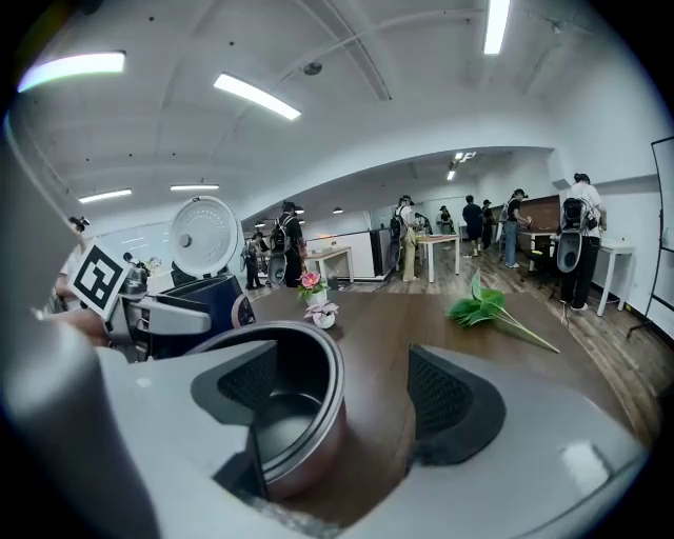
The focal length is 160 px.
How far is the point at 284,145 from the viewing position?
3166 millimetres

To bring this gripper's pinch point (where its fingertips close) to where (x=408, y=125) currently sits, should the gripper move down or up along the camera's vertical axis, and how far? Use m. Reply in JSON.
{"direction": "up", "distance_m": 2.385}

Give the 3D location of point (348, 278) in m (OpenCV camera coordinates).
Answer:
(0.155, 0.223, 3.246)

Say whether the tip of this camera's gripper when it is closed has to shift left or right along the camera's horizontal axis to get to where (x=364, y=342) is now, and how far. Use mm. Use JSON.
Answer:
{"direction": "right", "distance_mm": 66}

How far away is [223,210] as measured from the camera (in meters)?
0.427

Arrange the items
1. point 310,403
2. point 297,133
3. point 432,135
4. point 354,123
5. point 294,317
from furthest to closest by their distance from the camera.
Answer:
point 297,133, point 354,123, point 432,135, point 294,317, point 310,403

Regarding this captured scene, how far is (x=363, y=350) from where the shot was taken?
0.338 metres

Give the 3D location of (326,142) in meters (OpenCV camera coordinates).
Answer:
(-0.272, -2.521, 2.723)

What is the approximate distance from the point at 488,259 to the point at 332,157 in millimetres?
4226

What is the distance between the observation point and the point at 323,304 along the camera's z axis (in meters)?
0.455

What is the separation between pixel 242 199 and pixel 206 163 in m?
1.591

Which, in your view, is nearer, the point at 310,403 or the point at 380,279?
the point at 310,403

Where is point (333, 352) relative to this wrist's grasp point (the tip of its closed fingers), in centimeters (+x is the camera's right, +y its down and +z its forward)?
(-0.1, 4.0, 5.6)

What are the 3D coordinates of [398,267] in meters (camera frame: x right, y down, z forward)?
(1.332, 0.008, 3.531)

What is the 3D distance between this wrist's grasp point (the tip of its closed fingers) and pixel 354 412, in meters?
0.196

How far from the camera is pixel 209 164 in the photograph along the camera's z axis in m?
3.160

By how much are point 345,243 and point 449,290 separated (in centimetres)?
197.0

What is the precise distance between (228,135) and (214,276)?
4.120 meters

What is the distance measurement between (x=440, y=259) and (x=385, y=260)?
1.892 metres

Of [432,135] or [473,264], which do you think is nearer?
[432,135]

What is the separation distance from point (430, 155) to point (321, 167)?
2053 mm

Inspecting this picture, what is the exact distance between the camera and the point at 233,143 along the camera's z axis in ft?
9.126

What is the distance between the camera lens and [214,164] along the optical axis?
10.687 ft

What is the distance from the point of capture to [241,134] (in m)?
2.570

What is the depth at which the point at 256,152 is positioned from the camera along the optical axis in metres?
3.369

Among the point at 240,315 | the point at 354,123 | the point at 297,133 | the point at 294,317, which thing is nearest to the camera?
the point at 240,315

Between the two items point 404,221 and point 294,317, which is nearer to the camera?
point 294,317
